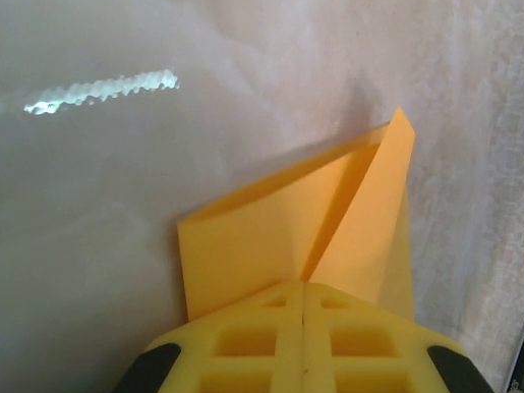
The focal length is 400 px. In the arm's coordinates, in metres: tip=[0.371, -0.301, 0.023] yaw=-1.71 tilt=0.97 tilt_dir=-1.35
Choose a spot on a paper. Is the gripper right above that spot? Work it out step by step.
Paper: at (277, 233)
Going straight down, the gripper lands at: (278, 292)
Gap right in the picture ≈ -0.004 m
Gap up in the picture ≈ 0.018 m
Picture right, in the arm's axes = (cos(yaw), sin(yaw)) = (cos(-1.71), sin(-1.71)) = (-0.139, -0.990)
Picture up, in the arm's axes = (-sin(yaw), cos(yaw)) = (0.990, -0.139)
Move = gap right × picture right + gap up × picture up = -0.004 × (-0.139, -0.990) + 0.018 × (0.990, -0.139) = (0.018, 0.001) m
Goal = tip + move = (0.371, -0.301) + (0.018, 0.001) = (0.389, -0.300) m
Length of the move = √(0.018² + 0.001²) = 0.018 m
Lined up (within 0.02 m)? 0.018 < 0.02, so yes
